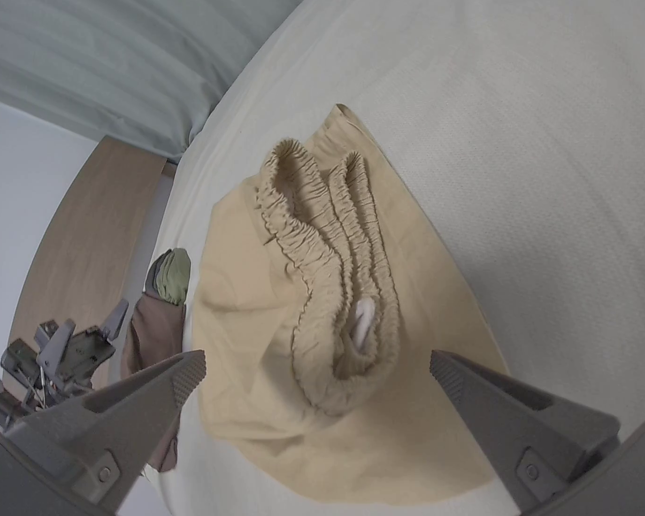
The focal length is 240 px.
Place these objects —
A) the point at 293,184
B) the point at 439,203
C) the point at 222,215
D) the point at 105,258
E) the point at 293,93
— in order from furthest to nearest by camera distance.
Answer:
the point at 105,258, the point at 293,93, the point at 222,215, the point at 293,184, the point at 439,203

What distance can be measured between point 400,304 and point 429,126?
0.375 ft

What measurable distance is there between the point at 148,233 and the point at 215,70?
0.819m

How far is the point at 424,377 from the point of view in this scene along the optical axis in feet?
0.360

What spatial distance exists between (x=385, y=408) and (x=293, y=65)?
20.24 inches

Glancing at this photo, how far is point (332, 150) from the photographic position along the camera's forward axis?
189 millimetres

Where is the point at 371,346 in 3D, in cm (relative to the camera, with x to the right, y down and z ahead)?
(2.4, 4.4, 11.7)

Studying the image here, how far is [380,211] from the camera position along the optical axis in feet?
0.496

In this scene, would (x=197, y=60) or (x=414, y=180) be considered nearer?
(x=414, y=180)

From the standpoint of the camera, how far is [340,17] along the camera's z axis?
0.300 metres

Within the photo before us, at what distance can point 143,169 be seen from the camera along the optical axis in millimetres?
1040

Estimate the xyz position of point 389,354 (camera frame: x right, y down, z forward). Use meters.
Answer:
(0.034, 0.049, 0.119)

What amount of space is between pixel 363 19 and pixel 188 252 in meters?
0.530

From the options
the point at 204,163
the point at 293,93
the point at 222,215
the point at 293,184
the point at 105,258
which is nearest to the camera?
the point at 293,184

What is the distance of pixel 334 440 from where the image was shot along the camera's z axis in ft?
0.422

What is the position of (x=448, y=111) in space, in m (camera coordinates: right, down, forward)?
(0.081, -0.091, 0.128)

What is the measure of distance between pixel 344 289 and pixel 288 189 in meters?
0.070

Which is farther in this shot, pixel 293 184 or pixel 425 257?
pixel 293 184

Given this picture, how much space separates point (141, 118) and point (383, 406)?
1.493m

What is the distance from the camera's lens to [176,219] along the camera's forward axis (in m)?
0.689

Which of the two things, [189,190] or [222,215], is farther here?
[189,190]

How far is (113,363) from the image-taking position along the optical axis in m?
0.665

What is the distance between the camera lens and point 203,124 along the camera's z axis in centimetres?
104.8
